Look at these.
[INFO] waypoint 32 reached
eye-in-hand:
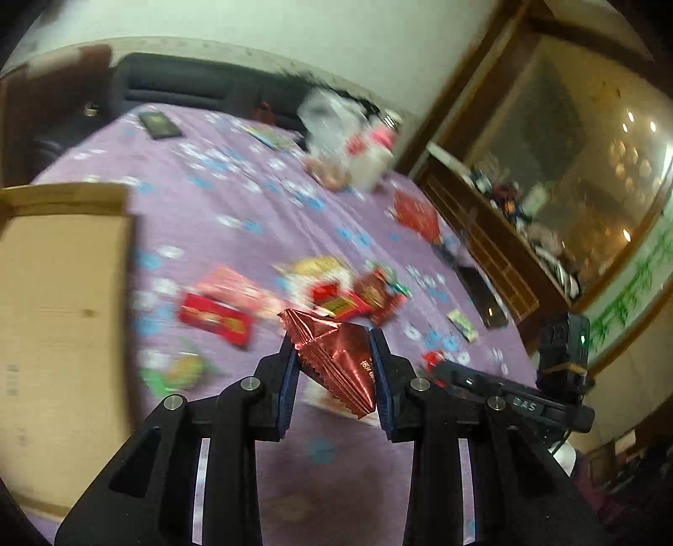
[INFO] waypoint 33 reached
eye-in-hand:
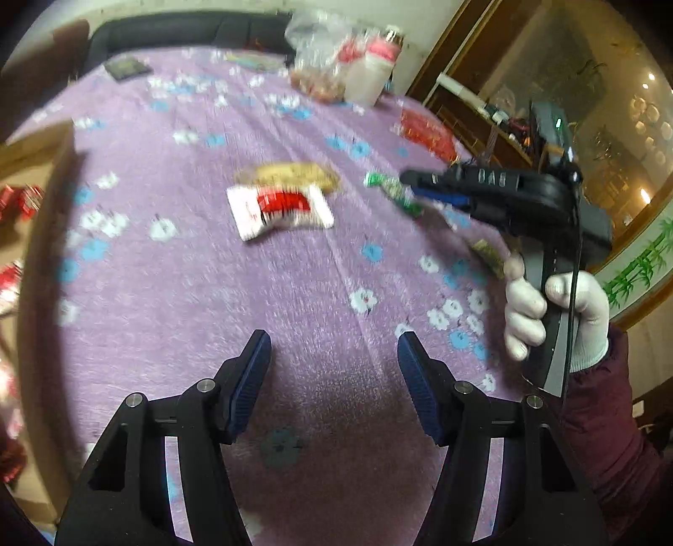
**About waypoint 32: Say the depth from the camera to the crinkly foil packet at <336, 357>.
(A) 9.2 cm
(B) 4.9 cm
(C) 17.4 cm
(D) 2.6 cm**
A

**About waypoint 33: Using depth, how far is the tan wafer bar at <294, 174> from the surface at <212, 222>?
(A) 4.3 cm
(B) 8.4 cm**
B

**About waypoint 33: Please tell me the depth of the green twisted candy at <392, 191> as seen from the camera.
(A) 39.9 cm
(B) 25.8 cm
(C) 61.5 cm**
B

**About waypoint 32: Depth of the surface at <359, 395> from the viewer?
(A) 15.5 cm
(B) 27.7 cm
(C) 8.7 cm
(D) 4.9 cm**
C

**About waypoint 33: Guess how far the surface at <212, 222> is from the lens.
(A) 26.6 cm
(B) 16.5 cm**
B

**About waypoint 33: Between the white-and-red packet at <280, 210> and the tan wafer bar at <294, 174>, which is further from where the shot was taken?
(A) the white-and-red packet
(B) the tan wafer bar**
B

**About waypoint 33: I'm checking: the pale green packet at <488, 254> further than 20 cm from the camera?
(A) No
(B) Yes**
B

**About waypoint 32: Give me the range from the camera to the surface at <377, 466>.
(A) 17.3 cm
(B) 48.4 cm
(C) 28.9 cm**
A

